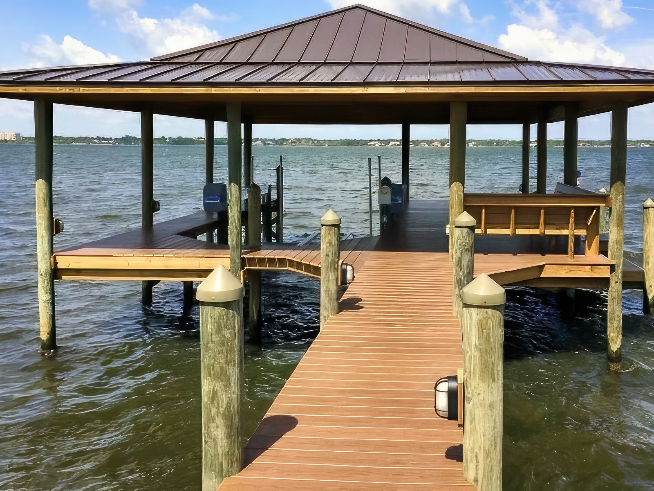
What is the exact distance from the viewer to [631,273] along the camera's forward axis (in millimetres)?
13327

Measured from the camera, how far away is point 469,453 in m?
4.50

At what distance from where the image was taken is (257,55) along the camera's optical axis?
46.1 ft

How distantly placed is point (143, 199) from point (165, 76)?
184 inches

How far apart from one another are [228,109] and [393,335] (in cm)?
532

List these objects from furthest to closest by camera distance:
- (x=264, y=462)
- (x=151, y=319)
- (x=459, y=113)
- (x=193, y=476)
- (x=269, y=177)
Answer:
1. (x=269, y=177)
2. (x=151, y=319)
3. (x=459, y=113)
4. (x=193, y=476)
5. (x=264, y=462)

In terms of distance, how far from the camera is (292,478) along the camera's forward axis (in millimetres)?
4724

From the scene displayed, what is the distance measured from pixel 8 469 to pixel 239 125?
20.6 ft

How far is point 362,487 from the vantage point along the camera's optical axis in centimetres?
462

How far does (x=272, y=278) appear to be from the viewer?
741 inches

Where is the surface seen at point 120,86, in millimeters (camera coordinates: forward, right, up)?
(10289, -3222, 2482)

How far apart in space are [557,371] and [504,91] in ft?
16.0

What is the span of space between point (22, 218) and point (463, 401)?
34338 millimetres

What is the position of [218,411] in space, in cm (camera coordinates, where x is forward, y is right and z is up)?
(480, -79, -121)

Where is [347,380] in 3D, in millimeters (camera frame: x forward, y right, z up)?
(6600, 201, -1347)

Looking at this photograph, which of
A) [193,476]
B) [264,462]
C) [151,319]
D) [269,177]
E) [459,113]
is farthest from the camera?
[269,177]

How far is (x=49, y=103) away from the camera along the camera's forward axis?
11079mm

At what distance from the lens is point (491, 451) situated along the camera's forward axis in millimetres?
4386

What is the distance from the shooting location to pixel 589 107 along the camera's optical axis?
44.3 ft

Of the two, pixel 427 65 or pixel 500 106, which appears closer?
pixel 427 65

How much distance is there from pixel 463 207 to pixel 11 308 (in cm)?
1152

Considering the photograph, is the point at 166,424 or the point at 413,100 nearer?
the point at 166,424

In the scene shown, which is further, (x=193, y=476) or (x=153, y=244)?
(x=153, y=244)
